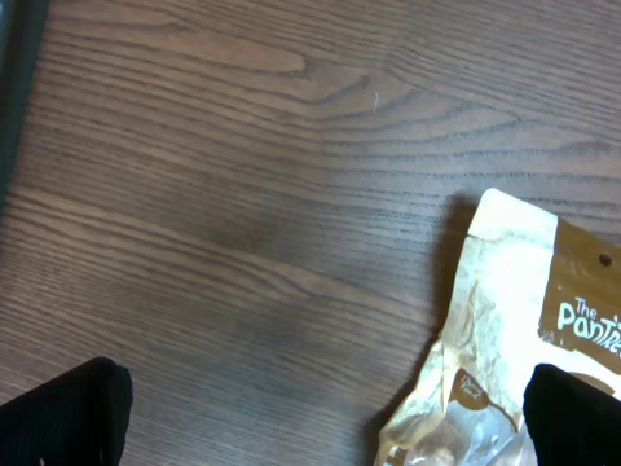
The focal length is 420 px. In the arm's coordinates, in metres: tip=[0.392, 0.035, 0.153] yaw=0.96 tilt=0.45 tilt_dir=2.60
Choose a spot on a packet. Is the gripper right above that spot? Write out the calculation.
Packet: pixel (563, 303)
Where the gripper would land: (329, 288)
Gap right in the image ≈ 0.116 m
Gap up in the image ≈ 0.000 m
Image right, in the arm's axes = (cos(yaw), sin(yaw)) = (cos(0.96), sin(0.96)) = (0.574, 0.819)
Image up, in the arm's axes = (-sin(yaw), cos(yaw)) = (-0.819, 0.574)
Move = gap right · image right + gap up · image up = 0.116 · (0.574, 0.819) + 0.000 · (-0.819, 0.574) = (0.067, 0.095) m
Target = tip + move = (0.392, 0.035) + (0.067, 0.095) = (0.459, 0.130) m
Length of the move = √(0.067² + 0.095²) = 0.116 m
Lined up (within 0.02 m)? 0.116 ≥ 0.02, so no
